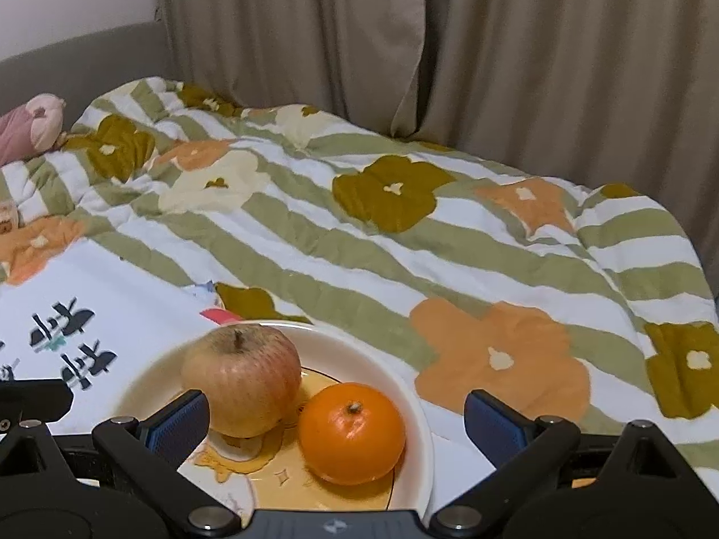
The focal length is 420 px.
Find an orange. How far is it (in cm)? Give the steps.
Location: (353, 434)
Opposite edges: (297, 434), (406, 434)
Span in the image = 406 - 297 = 109 px
Real span ≈ 6.0 cm
Depth = focal length · real span / span in the image = 420 · 6.0 / 109 = 23.1 cm
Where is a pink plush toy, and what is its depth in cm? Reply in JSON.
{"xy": [4, 142], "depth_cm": 83.4}
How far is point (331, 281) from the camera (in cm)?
68.8
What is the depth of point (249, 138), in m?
1.133
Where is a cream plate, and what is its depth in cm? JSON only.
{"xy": [418, 417], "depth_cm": 24.1}
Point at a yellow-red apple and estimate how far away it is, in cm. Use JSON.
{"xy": [242, 380], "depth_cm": 22.6}
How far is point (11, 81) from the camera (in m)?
0.897
